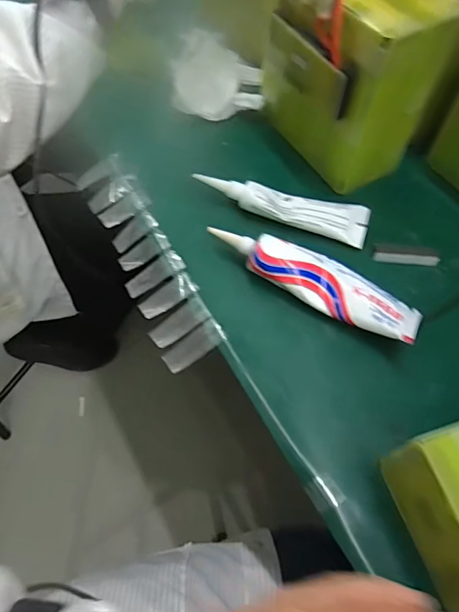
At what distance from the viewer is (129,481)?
94.8 cm

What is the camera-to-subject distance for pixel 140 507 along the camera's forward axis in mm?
935

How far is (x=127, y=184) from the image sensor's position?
42.5 cm

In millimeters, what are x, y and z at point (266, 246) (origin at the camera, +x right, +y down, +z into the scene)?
(29, -46, 348)

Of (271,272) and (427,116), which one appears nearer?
(271,272)

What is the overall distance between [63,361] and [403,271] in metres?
0.862

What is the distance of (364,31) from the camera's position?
29.7 centimetres

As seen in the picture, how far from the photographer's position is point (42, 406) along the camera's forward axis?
3.602 feet

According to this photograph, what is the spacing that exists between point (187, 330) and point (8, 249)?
0.427 meters

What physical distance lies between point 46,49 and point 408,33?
0.335m

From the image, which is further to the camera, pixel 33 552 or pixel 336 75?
pixel 33 552

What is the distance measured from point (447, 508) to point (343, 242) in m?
0.225

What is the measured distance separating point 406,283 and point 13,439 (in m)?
1.038

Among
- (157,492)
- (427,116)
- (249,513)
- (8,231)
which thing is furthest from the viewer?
(157,492)

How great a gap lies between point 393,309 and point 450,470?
12.8cm

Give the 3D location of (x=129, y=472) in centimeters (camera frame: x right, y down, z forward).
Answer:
(-21.5, 35.8, 95.3)

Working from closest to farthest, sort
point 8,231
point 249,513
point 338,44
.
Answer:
1. point 338,44
2. point 8,231
3. point 249,513

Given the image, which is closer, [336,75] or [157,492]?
[336,75]

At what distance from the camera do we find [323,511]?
294mm

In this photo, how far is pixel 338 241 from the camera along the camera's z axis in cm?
38.8

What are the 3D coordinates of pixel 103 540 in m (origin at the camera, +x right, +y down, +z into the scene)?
(-0.257, 0.478, 0.903)

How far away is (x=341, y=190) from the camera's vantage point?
0.412 m

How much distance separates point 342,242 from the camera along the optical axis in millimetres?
385
